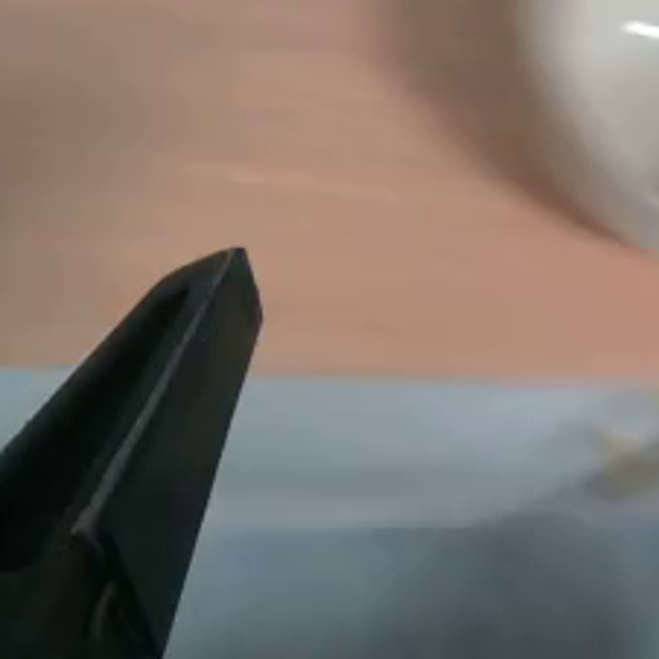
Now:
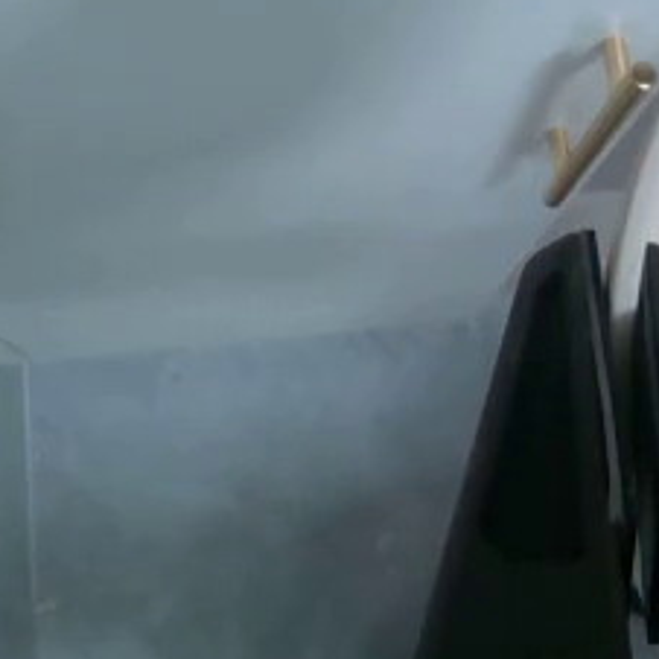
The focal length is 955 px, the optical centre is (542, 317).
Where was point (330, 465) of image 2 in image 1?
[302, 655]
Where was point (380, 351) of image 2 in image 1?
[364, 545]
